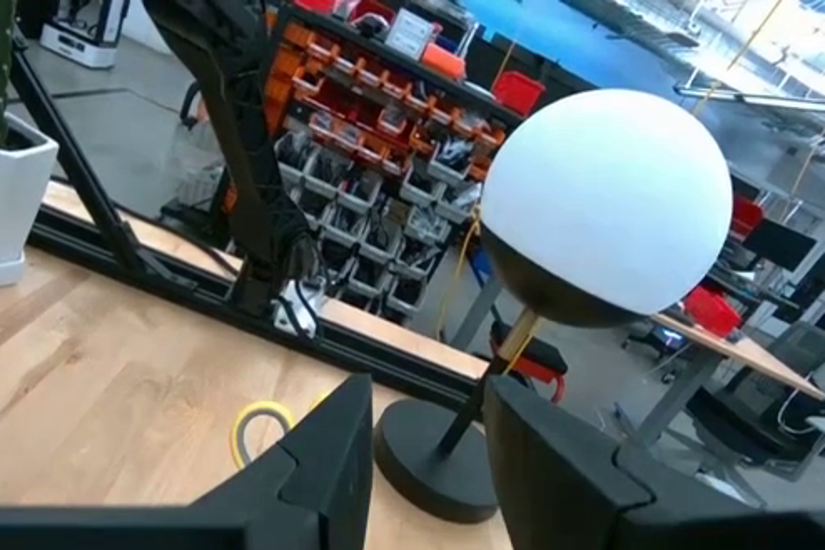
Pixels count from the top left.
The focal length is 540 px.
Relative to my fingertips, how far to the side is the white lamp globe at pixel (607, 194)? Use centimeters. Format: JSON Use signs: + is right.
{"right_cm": 16.2}
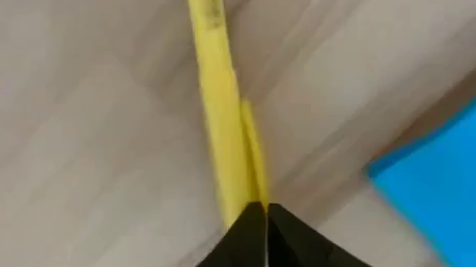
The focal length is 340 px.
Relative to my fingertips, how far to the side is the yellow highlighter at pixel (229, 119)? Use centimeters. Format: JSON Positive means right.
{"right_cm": -1.1}
